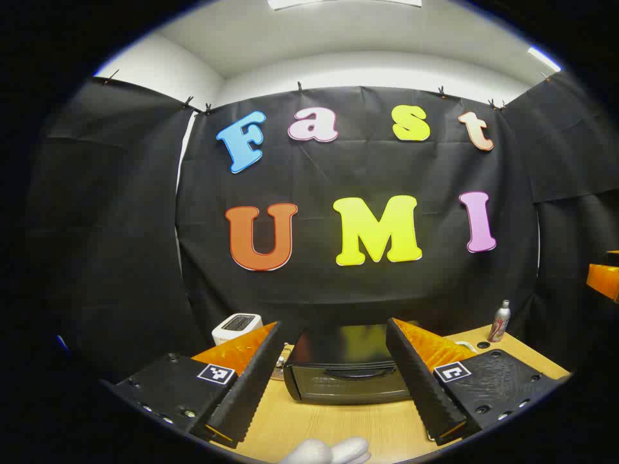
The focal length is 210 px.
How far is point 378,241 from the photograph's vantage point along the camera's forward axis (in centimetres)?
74.3

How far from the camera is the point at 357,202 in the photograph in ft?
2.507

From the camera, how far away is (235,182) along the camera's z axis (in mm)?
827

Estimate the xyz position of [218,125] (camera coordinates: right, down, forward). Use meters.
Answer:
(-0.495, -0.616, 0.862)

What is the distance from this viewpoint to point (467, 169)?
2.237 feet

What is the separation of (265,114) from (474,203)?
1.063 metres

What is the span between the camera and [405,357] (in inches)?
3.48

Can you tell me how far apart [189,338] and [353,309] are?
2.414 feet

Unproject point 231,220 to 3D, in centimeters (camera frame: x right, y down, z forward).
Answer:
(-32.4, -5.6, 81.2)

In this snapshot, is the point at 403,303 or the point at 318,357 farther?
the point at 403,303

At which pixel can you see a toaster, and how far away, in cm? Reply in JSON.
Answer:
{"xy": [236, 327], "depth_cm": 54.6}

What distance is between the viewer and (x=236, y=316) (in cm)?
63.4

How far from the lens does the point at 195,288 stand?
783mm

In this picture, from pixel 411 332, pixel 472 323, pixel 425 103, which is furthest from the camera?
pixel 425 103

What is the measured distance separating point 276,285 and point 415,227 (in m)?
0.596

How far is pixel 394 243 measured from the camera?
0.730 meters

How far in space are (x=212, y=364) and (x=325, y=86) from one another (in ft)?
3.953

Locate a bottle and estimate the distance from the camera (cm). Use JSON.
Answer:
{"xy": [499, 321], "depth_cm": 37.6}

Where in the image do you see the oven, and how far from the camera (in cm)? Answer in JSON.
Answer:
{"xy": [346, 374], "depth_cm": 28.6}

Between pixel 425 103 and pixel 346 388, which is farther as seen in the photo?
pixel 425 103
